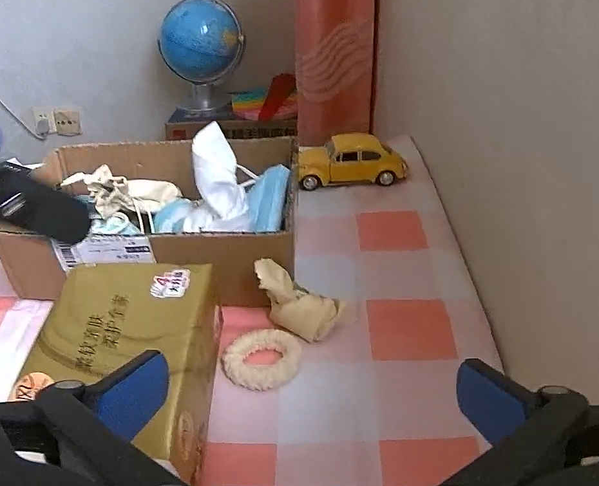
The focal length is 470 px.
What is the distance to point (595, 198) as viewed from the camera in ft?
0.606

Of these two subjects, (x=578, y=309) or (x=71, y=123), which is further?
(x=71, y=123)

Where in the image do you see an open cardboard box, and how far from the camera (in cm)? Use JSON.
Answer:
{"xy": [234, 257], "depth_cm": 30.3}

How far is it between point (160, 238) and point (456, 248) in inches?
9.09

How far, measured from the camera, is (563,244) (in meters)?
0.215

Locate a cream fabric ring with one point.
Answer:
[261, 360]

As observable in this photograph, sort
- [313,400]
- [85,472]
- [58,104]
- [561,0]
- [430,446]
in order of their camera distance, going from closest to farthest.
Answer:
[85,472] < [561,0] < [430,446] < [313,400] < [58,104]

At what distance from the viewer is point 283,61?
1243 mm

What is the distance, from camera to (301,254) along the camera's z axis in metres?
0.379

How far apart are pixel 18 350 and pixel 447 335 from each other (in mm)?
303

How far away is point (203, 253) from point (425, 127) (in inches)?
12.41

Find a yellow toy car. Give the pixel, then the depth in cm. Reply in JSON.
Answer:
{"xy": [352, 158], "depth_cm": 45.4}

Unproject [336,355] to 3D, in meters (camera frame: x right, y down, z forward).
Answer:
(0.023, 0.070, 0.294)

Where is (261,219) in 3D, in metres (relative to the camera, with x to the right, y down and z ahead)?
(-0.027, -0.017, 0.340)

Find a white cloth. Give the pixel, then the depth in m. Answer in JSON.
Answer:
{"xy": [214, 174], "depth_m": 0.299}

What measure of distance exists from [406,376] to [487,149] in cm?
17.1

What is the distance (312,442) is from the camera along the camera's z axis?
24.5 cm

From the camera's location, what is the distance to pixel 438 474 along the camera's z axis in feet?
0.732

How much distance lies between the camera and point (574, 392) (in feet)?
0.267

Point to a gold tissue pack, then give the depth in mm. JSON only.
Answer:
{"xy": [123, 334], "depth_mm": 233}

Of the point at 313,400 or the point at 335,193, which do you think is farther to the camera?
the point at 335,193

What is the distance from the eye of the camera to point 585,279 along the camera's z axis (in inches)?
7.62

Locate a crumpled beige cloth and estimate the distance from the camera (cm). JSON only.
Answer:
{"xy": [303, 306], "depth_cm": 29.4}
